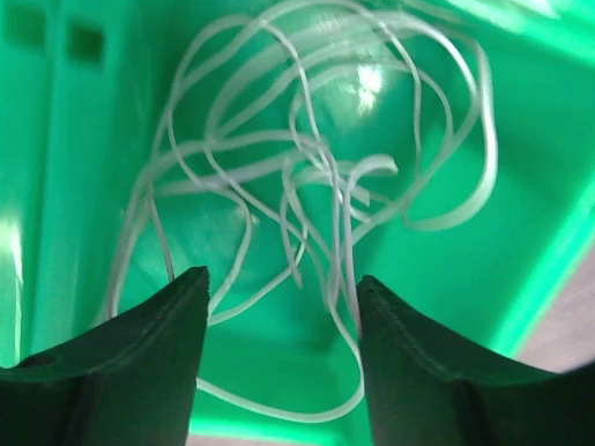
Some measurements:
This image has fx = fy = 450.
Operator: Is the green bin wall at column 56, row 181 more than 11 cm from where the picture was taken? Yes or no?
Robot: No.
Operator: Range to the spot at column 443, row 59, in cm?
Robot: It's 15.6 cm away.
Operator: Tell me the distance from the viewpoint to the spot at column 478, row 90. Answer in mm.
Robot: 140 mm.
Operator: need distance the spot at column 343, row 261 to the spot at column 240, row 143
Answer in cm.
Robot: Approximately 6.6 cm.
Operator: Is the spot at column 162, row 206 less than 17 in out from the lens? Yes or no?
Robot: Yes.
